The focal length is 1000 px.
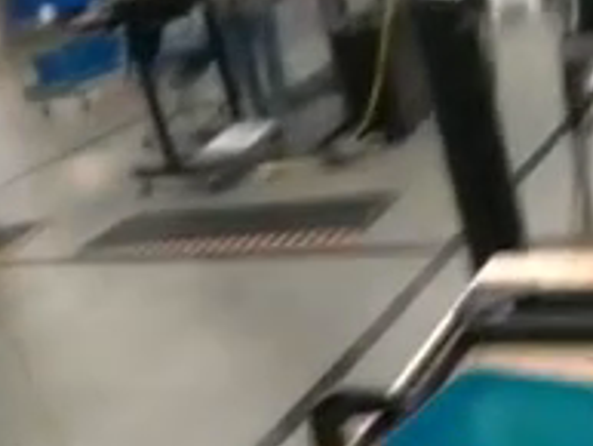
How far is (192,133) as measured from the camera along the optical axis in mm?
5141

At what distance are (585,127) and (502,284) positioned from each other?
0.397m

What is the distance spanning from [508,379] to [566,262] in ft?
0.989

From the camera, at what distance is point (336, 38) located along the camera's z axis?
15.349ft

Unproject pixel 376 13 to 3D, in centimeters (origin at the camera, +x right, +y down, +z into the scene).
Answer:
(36.7, -93.8, 464.9)

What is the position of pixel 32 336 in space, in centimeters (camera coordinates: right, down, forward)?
(-94.4, 41.2, 355.9)

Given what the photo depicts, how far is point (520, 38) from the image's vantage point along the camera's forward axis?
550.5cm

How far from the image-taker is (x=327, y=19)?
482.0 centimetres

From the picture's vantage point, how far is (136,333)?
3.352m

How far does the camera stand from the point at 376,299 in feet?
10.231

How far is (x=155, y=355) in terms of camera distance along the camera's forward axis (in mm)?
3146

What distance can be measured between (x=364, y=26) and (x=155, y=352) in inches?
81.93

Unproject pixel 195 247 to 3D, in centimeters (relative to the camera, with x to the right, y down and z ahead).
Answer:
(-40.2, 10.6, 400.4)

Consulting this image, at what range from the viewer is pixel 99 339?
3.402 metres

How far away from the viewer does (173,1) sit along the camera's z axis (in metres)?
4.537
